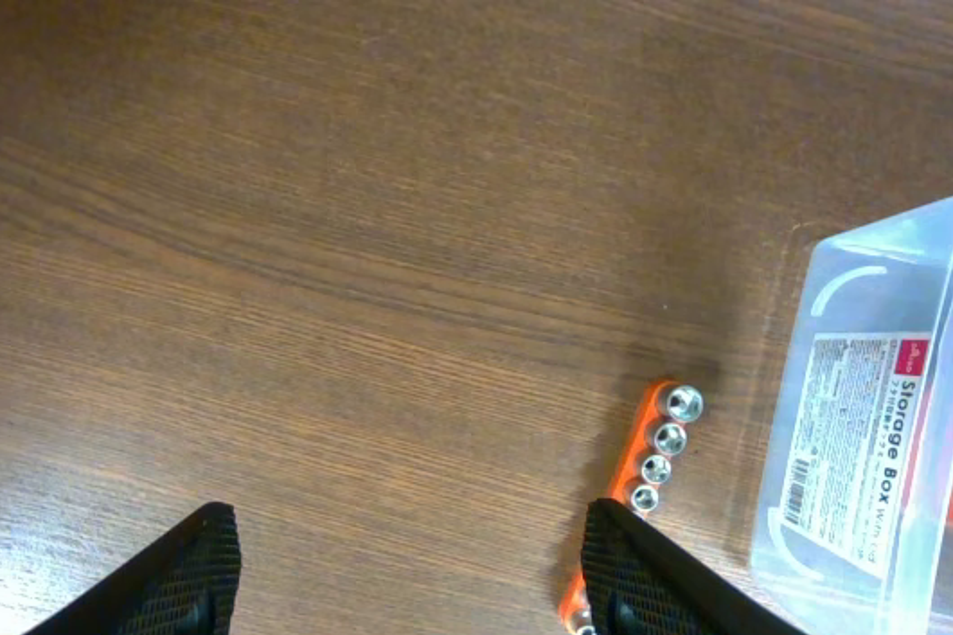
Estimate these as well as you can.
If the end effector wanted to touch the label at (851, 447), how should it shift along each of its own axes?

It's 174 mm to the right, 72 mm down and 114 mm forward in the gripper's frame.

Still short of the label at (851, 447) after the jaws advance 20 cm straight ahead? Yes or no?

no

